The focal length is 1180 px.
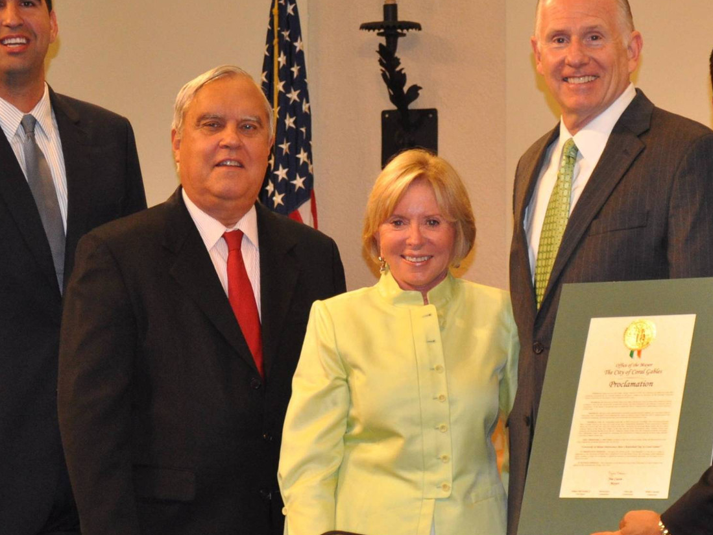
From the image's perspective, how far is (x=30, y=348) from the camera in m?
3.03

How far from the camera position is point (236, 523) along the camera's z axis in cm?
285

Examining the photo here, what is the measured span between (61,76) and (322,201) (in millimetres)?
1495

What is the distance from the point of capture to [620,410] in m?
2.38

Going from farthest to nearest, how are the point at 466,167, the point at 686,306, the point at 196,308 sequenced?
the point at 466,167 → the point at 196,308 → the point at 686,306

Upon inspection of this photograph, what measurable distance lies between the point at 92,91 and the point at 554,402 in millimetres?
4012

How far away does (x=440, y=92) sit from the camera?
5.39 m

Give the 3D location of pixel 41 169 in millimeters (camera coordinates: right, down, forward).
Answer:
(-840, -262, 3162)

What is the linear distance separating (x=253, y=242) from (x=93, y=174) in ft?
1.66

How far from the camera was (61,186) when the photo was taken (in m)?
3.20

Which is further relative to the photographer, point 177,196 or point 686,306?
point 177,196

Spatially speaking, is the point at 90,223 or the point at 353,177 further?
the point at 353,177

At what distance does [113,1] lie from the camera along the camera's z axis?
231 inches

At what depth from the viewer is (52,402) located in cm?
305

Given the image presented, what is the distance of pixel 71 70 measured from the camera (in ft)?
19.4

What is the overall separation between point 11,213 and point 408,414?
1.16 metres

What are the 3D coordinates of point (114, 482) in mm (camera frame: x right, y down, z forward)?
(-560, 498, 2751)

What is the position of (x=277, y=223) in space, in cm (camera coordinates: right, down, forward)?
(-21, -12, 317)

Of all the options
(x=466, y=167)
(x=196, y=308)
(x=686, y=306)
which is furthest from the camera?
(x=466, y=167)

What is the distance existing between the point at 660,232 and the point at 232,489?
3.88 ft

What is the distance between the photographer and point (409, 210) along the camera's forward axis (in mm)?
2783

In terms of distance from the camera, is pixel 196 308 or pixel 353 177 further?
pixel 353 177

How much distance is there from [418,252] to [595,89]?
0.56 metres
